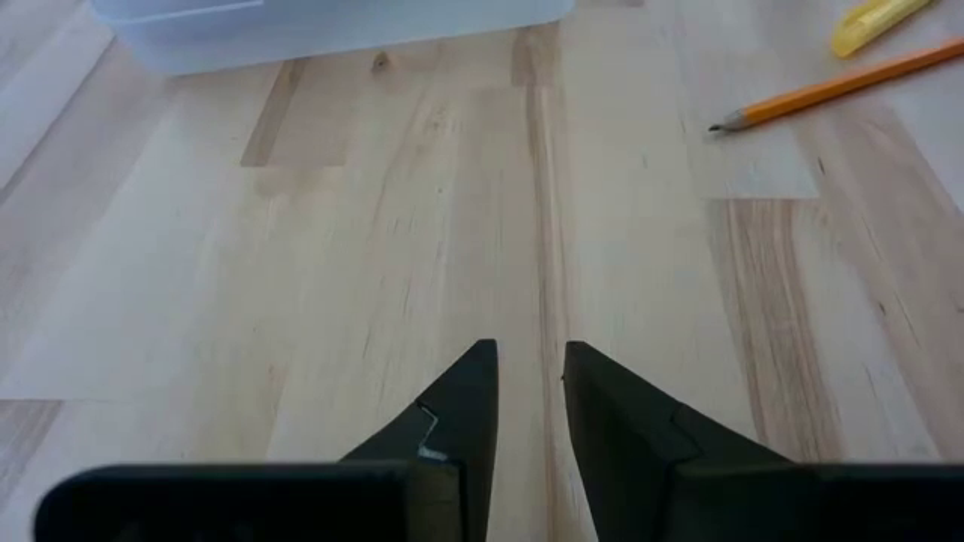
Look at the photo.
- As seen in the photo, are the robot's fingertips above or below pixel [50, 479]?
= above
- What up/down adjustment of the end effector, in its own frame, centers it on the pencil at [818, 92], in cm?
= up: 5.9
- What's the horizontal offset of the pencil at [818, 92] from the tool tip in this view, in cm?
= right: 12.7
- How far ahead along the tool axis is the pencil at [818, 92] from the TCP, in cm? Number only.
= 11.8
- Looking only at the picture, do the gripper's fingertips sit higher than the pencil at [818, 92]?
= no
